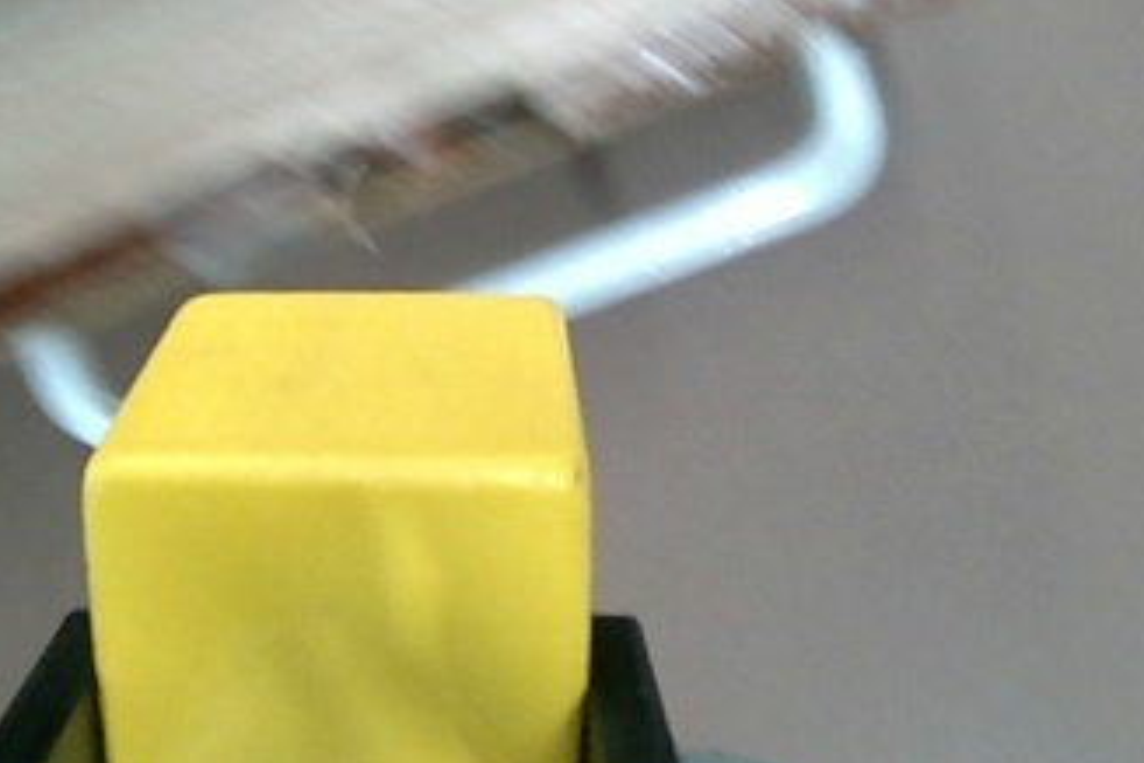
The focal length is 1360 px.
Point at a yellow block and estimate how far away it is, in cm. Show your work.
Location: (337, 491)
Opposite edges: (92, 588), (589, 588)
Size in the image = 589 - 92 = 497 px
Physical size ~ 4.8 cm
Depth = focal length * physical size / size in the image = 1360 * 4.8 / 497 = 13.1 cm
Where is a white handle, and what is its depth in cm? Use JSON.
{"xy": [827, 173], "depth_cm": 26.6}
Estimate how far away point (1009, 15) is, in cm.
41.2
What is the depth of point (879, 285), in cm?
41.6
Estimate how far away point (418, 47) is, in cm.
28.1
